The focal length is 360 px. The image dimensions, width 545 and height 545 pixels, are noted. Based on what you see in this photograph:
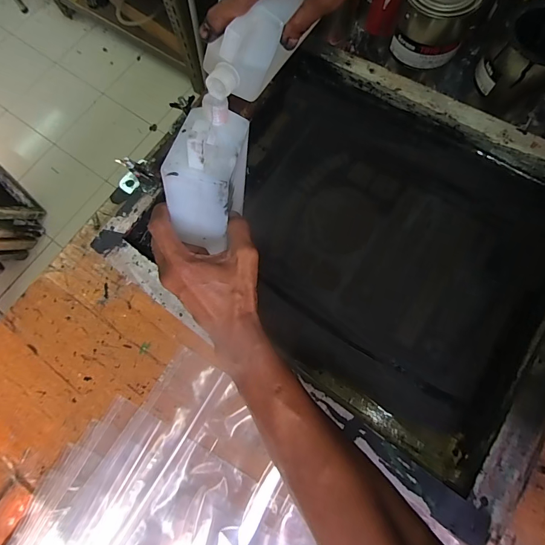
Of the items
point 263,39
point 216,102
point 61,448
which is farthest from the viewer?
point 61,448

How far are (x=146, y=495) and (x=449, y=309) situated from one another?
0.441m

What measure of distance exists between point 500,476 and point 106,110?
1.586 metres

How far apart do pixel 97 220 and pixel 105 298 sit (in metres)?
0.121

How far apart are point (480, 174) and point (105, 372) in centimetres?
58.5

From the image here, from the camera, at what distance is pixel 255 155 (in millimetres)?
553

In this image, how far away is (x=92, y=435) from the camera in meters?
0.506

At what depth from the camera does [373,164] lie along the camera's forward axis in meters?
0.528

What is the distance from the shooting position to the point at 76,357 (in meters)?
0.526

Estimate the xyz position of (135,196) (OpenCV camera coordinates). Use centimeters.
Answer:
(-19.4, -11.2, 51.7)

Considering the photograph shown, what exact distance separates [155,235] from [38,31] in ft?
5.781

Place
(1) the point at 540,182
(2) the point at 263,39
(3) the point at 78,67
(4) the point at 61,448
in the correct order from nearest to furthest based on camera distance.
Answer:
(2) the point at 263,39 → (1) the point at 540,182 → (4) the point at 61,448 → (3) the point at 78,67

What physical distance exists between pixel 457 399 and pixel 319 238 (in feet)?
0.852

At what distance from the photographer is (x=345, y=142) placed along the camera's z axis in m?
0.539

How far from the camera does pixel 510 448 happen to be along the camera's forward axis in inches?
15.42

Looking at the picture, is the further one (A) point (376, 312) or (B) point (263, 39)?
(A) point (376, 312)

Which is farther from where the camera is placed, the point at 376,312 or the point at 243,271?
the point at 376,312

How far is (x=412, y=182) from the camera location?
0.515 meters

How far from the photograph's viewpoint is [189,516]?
481mm

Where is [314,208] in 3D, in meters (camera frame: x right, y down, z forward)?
(0.063, -0.098, 0.528)

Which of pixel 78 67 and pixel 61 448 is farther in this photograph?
pixel 78 67

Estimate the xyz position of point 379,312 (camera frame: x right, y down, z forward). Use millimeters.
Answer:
(142, 49, 485)

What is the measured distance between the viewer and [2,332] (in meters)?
0.541
